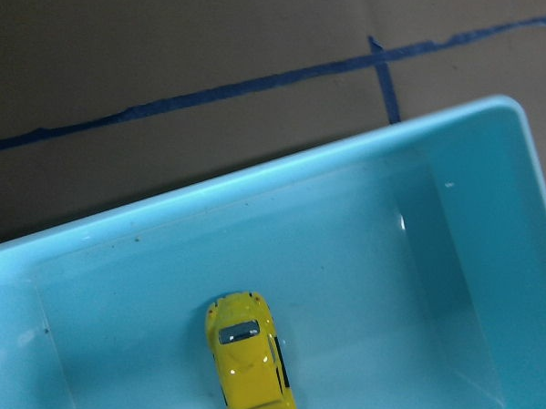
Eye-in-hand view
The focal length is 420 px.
**Question:** What's the z-distance of the spot at (365, 25) from the camera?
1. 33 cm
2. 23 cm
**Answer:** 1.

**Question:** I'd like the distance from the camera to the spot at (279, 262).
1. 45 cm
2. 31 cm
**Answer:** 2.

**Question:** How far is the spot at (128, 252) from where the picture was taken?
1. 56 cm
2. 31 cm
3. 104 cm
**Answer:** 2.

**Question:** The spot at (479, 274) is how far from the camera?
1. 54 cm
2. 31 cm
**Answer:** 2.

**Question:** Could you check if the spot at (377, 331) is closer to the camera than 41 cm?
1. No
2. Yes
**Answer:** 2.

**Question:** How far does the spot at (336, 71) lie from the point of view of this shot?
1. 32 cm
2. 124 cm
3. 244 cm
4. 63 cm
**Answer:** 1.

